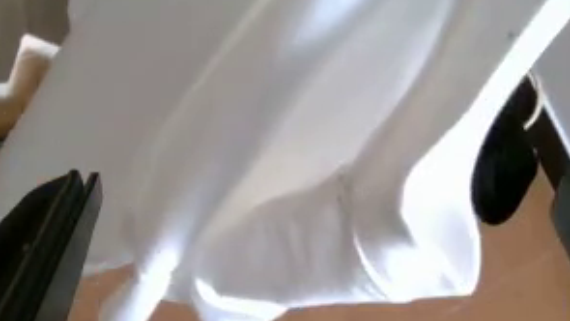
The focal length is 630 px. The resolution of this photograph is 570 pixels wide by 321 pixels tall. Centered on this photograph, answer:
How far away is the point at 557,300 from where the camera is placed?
1.542 metres

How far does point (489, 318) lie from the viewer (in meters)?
1.456

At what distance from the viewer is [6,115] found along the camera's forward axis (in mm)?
1229

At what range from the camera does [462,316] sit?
1.429 metres
